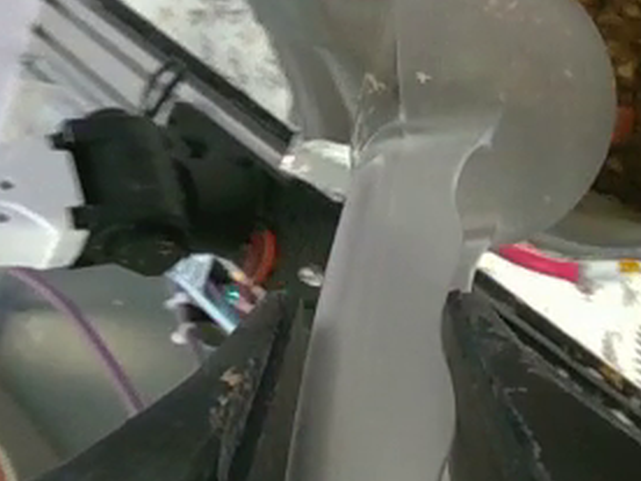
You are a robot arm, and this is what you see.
Estimate the camera's range to the spot at pixel (140, 103). (Unit: cm) Digits only.
=> 77.0
the spot at pixel (598, 384) vs the spot at pixel (17, 87), which is further away
=> spot at pixel (17, 87)
What's the camera depth reading for the spot at pixel (242, 103) in cm? Digits only.
=> 69.4
